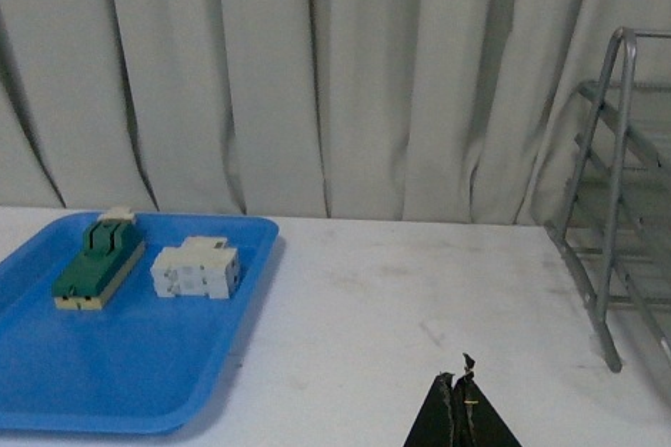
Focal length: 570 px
Do you know how wide the white block at <197, 269> is? -> I'd say 8.2 cm.
Who is nearer to the camera, the green-topped block at <97, 260> or the flat blue tray? -> Looks like the flat blue tray.
Tell me how far into the scene the white block at <197, 269> sits, measured from the camera. -> Its depth is about 55.7 cm.
dist the flat blue tray at <23, 363> to the green-topped block at <97, 260>? -> My estimate is 12.3 cm.
